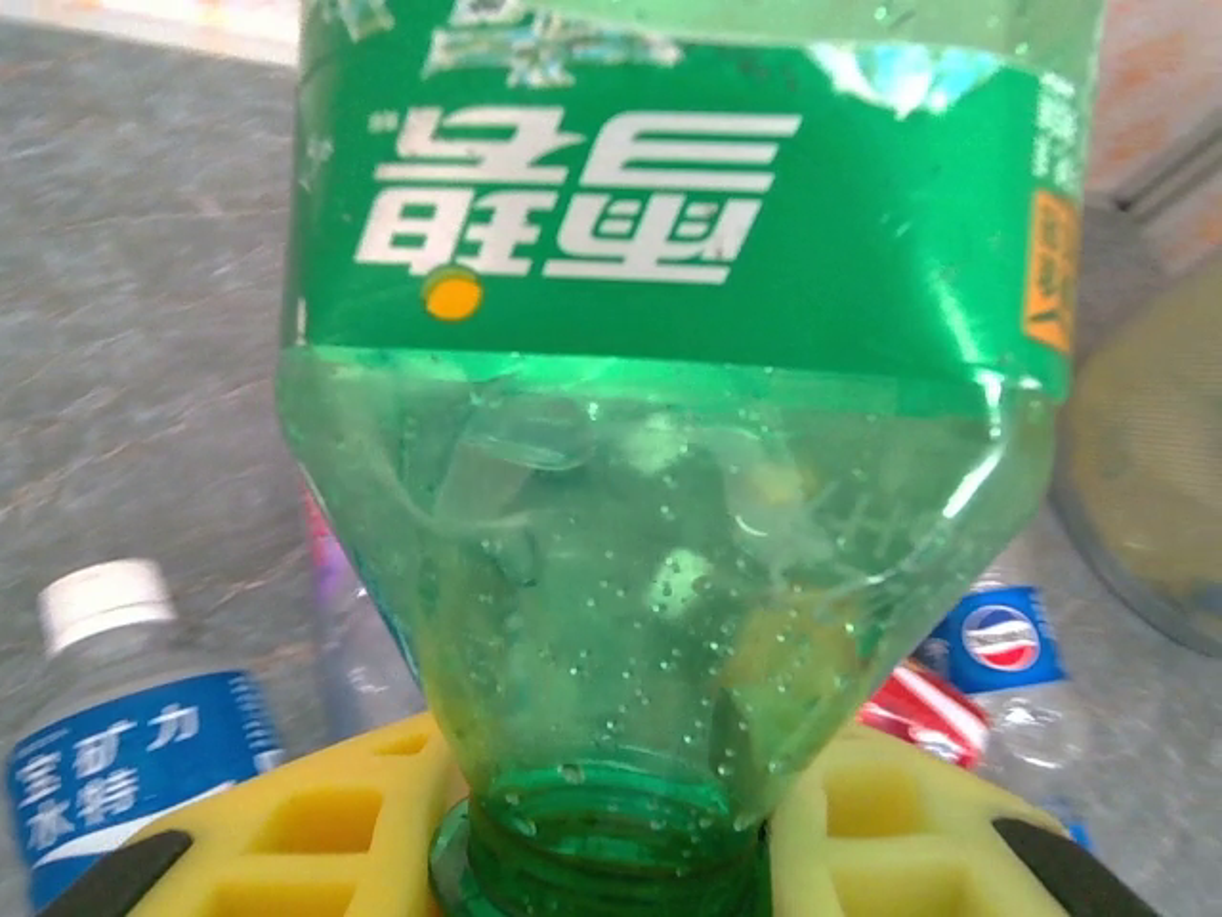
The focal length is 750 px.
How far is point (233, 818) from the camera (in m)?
0.065
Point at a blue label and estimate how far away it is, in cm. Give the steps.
Location: (995, 644)
Opposite edges: (977, 594), (994, 689)
Size in pixels = √((994 - 977)² + (689 - 594)²) = 97 px
Real size ≈ 4.0 cm
Depth = focal length × real size / size in pixels = 750 × 4.0 / 97 = 30.9 cm
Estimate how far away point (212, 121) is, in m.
0.355
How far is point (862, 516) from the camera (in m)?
0.048
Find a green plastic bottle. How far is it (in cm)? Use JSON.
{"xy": [680, 300], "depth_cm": 4.4}
